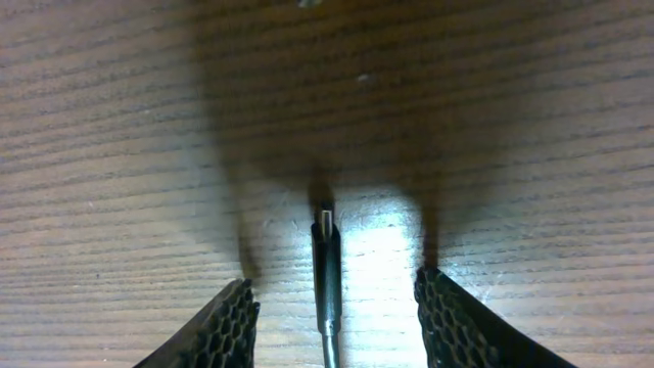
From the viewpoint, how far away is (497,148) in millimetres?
72

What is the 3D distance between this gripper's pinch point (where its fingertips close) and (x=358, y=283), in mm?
12

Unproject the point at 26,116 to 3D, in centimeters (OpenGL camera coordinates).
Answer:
(-7.2, 1.6, -7.9)

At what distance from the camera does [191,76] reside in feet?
0.232

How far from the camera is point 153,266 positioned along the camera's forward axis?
10.0cm

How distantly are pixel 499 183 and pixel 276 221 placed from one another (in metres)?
0.055

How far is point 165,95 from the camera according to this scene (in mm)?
73

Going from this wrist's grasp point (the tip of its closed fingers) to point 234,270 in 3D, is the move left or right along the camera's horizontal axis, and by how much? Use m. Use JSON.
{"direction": "left", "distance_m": 0.026}

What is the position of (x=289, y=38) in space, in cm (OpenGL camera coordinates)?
(-0.7, 2.8, -6.5)

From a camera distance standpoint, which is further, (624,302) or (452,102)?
(624,302)

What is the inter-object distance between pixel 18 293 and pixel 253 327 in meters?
0.087

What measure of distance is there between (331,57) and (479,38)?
2.8 centimetres

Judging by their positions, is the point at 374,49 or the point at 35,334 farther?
the point at 35,334

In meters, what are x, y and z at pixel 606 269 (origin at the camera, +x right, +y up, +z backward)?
(0.073, -0.023, -0.085)

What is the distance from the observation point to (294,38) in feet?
0.214

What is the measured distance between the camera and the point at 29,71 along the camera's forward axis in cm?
7.4

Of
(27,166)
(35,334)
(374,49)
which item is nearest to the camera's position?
(374,49)

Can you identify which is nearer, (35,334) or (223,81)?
(223,81)

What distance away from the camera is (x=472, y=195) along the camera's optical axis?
78mm

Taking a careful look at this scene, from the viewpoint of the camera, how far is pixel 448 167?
0.076m

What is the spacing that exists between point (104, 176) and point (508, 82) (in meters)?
0.097

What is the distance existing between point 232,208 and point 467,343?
0.061 m

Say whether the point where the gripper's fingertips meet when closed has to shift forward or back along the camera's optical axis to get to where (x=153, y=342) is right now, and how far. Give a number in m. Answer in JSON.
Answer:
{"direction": "forward", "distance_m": 0.024}

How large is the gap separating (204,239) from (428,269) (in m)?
0.062

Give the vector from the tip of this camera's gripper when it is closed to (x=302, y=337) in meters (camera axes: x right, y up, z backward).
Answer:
(-0.007, -0.017, -0.015)

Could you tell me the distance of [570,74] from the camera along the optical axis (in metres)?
0.064

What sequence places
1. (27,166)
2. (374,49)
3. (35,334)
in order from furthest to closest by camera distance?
(35,334), (27,166), (374,49)
